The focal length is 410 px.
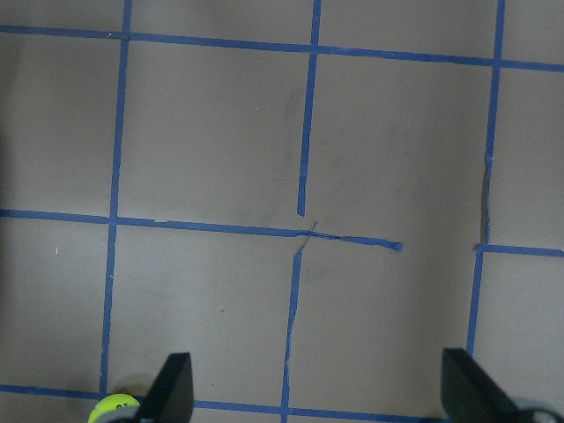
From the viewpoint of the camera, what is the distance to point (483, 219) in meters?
0.533

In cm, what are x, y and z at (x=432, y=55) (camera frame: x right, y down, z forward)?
(19.1, -20.2, 52.4)

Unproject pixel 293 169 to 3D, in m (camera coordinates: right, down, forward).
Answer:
(0.014, -0.056, 0.530)

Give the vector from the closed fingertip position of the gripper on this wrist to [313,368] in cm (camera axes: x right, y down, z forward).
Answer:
(2.8, 14.8, 38.0)

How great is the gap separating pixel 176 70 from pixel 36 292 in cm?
34.3

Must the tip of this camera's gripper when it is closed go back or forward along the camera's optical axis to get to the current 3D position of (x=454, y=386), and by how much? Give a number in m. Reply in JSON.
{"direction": "back", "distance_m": 0.026}

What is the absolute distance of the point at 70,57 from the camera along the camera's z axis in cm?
52.5

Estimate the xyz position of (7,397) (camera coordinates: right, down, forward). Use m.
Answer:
(-0.369, 0.248, 0.544)

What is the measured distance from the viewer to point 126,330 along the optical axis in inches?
21.23

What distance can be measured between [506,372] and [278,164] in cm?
40.8

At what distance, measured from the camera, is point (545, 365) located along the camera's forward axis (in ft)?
1.771

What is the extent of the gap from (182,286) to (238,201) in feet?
0.439

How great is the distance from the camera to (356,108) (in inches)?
20.75

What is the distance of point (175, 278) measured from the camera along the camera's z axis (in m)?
0.536

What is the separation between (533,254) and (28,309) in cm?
66.8

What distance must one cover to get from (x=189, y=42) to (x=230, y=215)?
0.228 meters

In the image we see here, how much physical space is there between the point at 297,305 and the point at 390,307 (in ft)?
0.402

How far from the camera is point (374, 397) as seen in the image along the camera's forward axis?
54.2cm

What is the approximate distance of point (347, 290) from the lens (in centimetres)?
53.6

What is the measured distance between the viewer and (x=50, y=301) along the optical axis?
1.765 feet

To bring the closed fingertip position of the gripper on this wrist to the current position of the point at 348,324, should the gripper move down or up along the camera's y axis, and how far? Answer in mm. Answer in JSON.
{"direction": "down", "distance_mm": 89}

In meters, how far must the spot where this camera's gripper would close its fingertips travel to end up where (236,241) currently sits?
0.381
